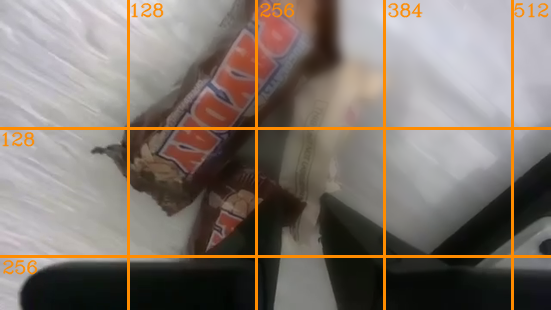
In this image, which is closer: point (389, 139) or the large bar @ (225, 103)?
It looks like the large bar @ (225, 103) is nearer.
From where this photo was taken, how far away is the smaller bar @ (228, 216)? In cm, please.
10.0 cm.
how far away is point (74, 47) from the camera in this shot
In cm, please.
The camera is 9.6 cm from point (74, 47).
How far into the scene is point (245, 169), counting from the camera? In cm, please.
The depth is 10.3 cm.
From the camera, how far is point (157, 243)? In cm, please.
13.4 cm.
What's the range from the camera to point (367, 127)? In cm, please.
About 11.2 cm.
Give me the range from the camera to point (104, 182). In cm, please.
Point (104, 182) sits about 11.9 cm away.
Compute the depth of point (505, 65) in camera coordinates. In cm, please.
Looks like 10.3 cm.
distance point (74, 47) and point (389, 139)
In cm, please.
Roughly 12.2 cm.
